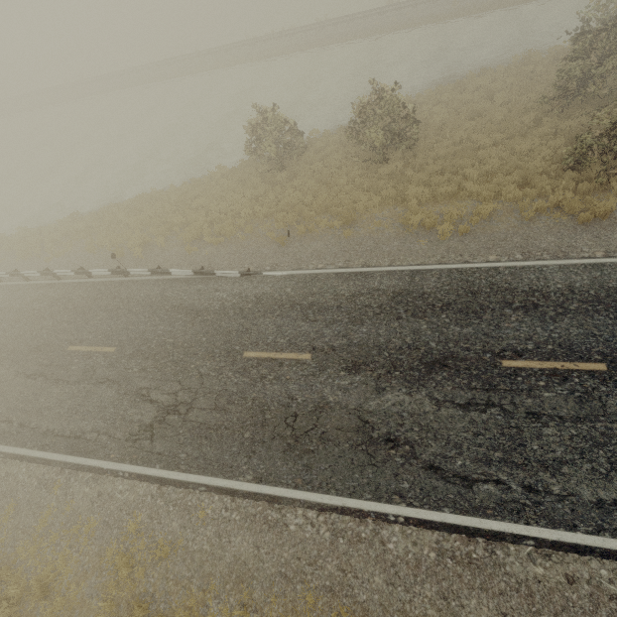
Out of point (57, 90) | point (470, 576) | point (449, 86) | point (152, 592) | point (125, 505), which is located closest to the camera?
point (470, 576)

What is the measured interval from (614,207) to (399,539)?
11.9 m

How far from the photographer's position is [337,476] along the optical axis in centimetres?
768

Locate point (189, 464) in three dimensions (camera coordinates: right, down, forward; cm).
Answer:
(-323, 425, 862)

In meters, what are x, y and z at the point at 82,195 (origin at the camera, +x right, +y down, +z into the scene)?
(-15.68, -7.82, 21.87)

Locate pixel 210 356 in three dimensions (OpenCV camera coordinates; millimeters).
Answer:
(-3234, 1589, 10466)

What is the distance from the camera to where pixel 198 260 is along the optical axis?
14086mm

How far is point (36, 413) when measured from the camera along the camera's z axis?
10.7m

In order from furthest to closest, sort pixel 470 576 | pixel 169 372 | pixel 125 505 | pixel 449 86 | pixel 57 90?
pixel 57 90 → pixel 449 86 → pixel 169 372 → pixel 125 505 → pixel 470 576

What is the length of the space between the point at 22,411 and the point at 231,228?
33.4ft

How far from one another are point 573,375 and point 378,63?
26131mm

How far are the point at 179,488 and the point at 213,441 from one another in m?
1.41

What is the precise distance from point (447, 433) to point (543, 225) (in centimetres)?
836

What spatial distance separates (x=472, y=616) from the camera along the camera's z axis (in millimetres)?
6002

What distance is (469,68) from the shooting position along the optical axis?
20114 mm

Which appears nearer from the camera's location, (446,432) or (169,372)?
(446,432)

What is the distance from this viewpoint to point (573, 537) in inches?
245

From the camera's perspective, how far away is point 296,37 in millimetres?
30483

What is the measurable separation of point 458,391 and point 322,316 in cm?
448

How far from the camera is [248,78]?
96.1 feet

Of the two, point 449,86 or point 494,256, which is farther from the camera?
point 449,86

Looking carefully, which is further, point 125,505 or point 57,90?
point 57,90
